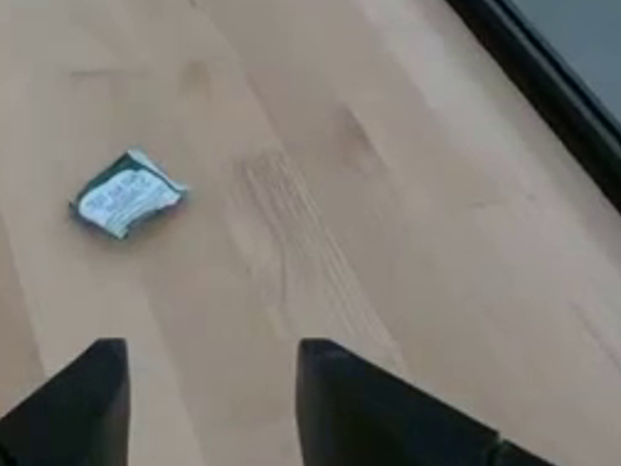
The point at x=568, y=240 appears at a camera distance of 41 centimeters.
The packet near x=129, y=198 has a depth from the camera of 33 centimeters.
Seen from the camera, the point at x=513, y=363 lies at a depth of 35 centimeters.
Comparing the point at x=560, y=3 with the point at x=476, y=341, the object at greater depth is the point at x=560, y=3.
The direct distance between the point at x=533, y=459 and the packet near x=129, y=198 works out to 27 centimeters.
